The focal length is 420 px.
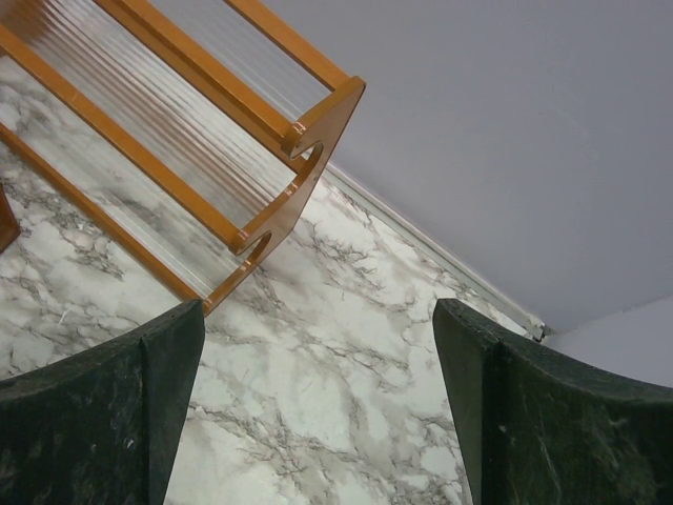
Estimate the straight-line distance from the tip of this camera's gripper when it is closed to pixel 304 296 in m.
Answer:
0.450

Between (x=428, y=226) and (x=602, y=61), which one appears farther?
(x=428, y=226)

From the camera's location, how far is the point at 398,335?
2.029 ft

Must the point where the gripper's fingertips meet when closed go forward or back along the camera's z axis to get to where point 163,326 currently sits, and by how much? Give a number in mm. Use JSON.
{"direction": "back", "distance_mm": 36}

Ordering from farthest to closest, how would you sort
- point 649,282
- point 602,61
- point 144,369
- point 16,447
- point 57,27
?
point 57,27 → point 649,282 → point 602,61 → point 144,369 → point 16,447

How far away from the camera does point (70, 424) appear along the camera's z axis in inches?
2.85

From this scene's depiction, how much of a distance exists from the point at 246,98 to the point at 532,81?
32.6cm

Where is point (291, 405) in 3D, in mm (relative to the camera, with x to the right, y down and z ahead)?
(-60, 193, 529)

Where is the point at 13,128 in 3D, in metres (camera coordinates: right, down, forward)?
(-0.440, -0.170, 0.553)

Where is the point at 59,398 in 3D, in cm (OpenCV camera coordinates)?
(-4.8, 2.5, 7.0)

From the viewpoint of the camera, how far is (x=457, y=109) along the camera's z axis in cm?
53.2

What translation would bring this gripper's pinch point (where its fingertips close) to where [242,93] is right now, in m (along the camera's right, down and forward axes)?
(-0.071, -0.149, 0.185)

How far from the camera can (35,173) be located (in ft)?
1.772

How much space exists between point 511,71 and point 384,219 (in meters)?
0.303

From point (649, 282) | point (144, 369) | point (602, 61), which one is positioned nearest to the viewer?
point (144, 369)

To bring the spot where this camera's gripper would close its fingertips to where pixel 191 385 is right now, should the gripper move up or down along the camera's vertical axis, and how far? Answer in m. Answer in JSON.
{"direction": "down", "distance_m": 0.024}

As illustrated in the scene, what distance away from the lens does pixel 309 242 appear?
63.3cm

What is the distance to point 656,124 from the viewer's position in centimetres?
42.7

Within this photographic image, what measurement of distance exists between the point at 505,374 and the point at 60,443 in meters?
0.086

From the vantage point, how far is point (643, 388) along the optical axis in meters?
0.067

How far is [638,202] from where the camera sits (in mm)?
495

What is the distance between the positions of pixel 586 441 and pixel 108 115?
2.311ft

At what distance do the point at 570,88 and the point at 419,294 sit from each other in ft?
1.138

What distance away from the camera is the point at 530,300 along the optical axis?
708 mm

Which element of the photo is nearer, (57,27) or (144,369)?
(144,369)

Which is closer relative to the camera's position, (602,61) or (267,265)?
(602,61)

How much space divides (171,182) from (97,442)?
38.6 centimetres
